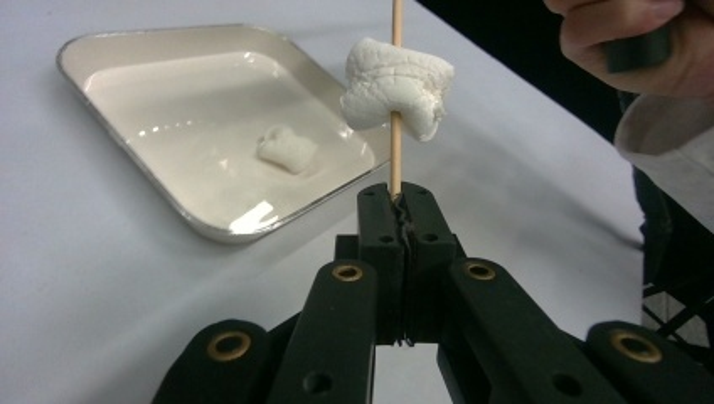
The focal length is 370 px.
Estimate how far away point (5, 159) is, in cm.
15.5
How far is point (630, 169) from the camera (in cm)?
44.9
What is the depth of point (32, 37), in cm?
20.3
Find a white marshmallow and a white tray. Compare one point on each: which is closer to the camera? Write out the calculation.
White marshmallow: pixel (399, 78), depth ≈ 13.2 cm
White tray: pixel (187, 90), depth ≈ 22.4 cm
Compare the depths: 13.2 < 22.4
Closer to the camera: white marshmallow
